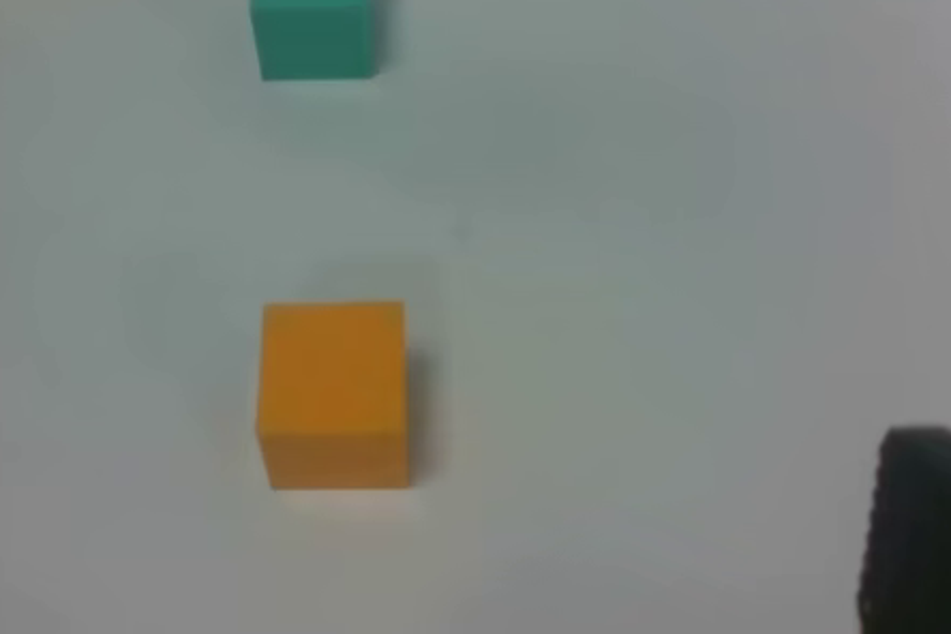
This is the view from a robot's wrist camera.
How much jaw opening does the orange cube at x=335, y=393 require? Answer in a sentence.
Answer:
To grasp the orange cube at x=335, y=393, the gripper must open about 4.1 cm.
Camera-to-orange cube at x=335, y=393 range? Answer in a sentence.
Answer:
The camera sees the orange cube at x=335, y=393 at a depth of 34.9 cm.
How much distance separates the camera from the teal cube at x=313, y=1? Answer in a sentence.
Answer:
In this image, the depth of the teal cube at x=313, y=1 is roughly 44.1 cm.
